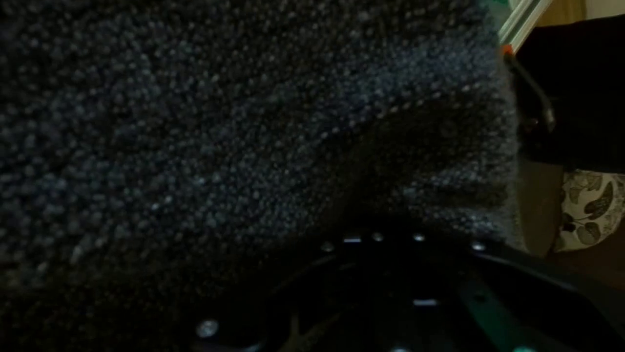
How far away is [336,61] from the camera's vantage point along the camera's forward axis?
0.102 meters

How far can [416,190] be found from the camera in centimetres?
12.2

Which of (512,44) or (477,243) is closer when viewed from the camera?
(477,243)

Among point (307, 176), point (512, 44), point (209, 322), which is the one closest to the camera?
point (209, 322)

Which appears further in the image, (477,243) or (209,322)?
(477,243)

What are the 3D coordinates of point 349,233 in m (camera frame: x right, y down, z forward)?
(0.012, 0.019, 0.126)

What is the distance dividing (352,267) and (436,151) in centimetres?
4.6

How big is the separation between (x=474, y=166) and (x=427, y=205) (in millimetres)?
20

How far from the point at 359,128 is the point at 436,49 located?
1.24 inches

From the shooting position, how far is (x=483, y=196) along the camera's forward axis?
121 mm

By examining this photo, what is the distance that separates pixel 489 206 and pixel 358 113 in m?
0.057

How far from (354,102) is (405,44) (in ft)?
0.072

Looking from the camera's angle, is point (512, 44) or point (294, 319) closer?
point (294, 319)

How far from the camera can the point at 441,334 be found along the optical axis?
85 mm

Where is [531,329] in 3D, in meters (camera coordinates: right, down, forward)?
(0.046, 0.032, 0.076)

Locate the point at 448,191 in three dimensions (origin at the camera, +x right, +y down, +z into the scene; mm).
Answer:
(45, 5, 121)

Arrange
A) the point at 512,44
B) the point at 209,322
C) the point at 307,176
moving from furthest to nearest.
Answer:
the point at 512,44, the point at 307,176, the point at 209,322

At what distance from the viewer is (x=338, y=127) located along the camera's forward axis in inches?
4.23

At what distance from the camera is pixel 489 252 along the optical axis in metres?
0.116

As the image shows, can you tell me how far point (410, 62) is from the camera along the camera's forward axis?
0.105m

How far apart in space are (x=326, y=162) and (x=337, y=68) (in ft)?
0.093

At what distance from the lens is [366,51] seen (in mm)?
103

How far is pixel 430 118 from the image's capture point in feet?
0.366
